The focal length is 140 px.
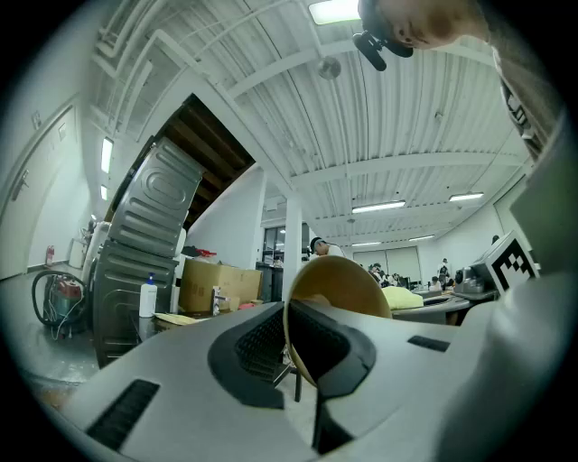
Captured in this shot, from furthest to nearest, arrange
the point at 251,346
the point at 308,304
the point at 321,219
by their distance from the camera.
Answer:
the point at 321,219
the point at 308,304
the point at 251,346

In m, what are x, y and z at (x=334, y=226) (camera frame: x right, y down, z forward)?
(1.443, -0.131, 4.233)

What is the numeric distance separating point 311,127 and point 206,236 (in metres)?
2.201

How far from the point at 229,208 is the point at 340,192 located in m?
2.209

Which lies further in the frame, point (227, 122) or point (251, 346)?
point (227, 122)

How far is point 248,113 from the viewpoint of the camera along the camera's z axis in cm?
122.8

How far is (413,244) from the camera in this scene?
13.389ft

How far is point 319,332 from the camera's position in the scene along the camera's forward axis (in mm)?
71

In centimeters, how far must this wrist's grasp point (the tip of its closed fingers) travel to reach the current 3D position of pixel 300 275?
1.6

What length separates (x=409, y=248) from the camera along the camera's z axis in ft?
13.783

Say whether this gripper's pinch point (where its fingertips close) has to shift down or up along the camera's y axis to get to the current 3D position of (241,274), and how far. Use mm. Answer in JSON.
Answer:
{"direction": "down", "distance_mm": 312}

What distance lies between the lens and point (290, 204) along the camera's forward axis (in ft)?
8.414

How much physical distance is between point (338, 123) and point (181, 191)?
184.5 cm

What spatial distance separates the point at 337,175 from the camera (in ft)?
6.739

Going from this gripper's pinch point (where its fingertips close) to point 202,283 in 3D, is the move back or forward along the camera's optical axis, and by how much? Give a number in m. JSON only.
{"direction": "forward", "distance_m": 0.788}

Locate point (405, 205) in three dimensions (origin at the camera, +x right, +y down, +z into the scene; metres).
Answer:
(3.048, -0.676, 2.907)

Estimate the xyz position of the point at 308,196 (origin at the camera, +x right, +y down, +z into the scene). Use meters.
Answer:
(0.419, -0.770, 2.940)

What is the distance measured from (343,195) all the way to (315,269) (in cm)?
305.9

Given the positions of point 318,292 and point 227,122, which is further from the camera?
point 227,122

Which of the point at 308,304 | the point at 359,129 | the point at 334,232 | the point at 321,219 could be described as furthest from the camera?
the point at 334,232

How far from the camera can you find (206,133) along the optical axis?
132.5 cm

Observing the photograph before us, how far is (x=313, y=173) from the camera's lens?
2.218m

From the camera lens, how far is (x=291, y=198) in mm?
2572

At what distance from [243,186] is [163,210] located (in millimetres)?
1407

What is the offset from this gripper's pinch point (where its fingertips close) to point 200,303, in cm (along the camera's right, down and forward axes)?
(-67.9, 49.4, 73.8)

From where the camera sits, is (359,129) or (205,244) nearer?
(359,129)

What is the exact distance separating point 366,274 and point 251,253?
4.937 feet
